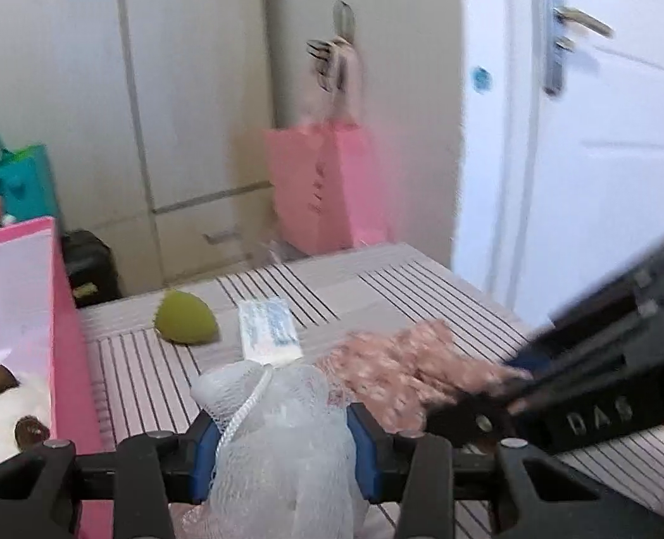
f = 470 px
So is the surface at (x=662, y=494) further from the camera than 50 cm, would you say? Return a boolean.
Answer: False
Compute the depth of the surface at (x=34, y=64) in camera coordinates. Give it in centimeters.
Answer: About 78.6 cm
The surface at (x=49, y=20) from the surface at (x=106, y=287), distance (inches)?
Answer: About 23.6 in
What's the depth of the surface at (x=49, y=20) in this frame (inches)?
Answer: About 30.2 in
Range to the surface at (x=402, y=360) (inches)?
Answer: About 8.0 in
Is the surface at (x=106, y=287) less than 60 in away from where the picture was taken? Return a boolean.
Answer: True
